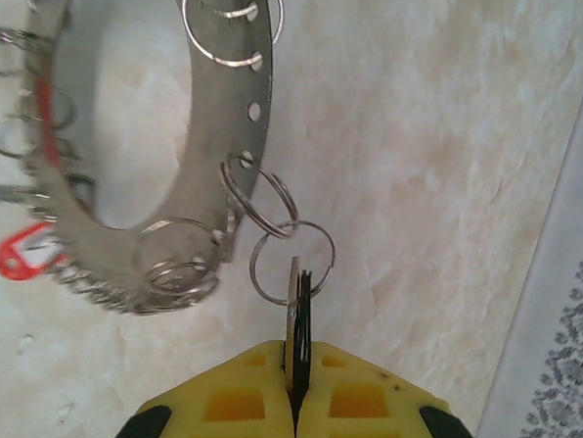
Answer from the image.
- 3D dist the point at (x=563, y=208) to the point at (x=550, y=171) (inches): 2.6
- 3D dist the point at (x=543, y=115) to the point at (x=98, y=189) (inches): 16.6
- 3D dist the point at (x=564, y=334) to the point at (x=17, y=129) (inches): 22.9
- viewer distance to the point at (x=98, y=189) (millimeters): 198
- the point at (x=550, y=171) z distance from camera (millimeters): 432
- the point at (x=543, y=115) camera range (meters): 0.393
